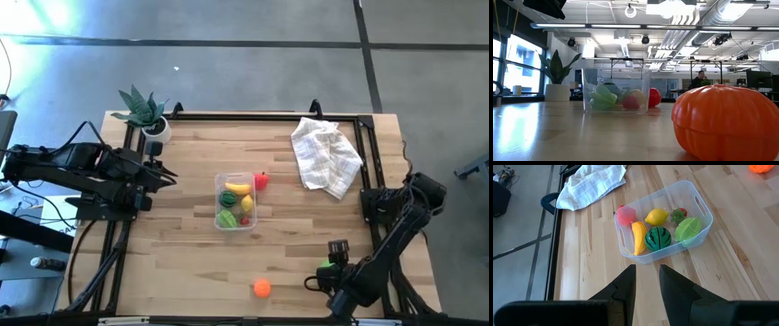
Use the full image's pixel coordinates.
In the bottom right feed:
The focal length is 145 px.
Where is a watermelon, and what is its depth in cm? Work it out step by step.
Location: (657, 239)
Endpoints: (645, 242), (669, 233)
Size in pixels = sqrt((669 - 645)^2 + (242 - 233)^2) = 26 px
Real size ≈ 5.9 cm
Distance from the camera = focal length * real size / size in pixels = 145 * 5.9 / 26 = 32.9 cm
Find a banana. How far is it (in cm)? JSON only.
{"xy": [638, 243], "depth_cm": 34.9}
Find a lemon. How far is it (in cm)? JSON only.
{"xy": [657, 217], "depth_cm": 35.8}
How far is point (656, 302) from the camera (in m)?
0.32
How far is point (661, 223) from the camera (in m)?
0.37
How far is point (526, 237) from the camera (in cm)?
220.1
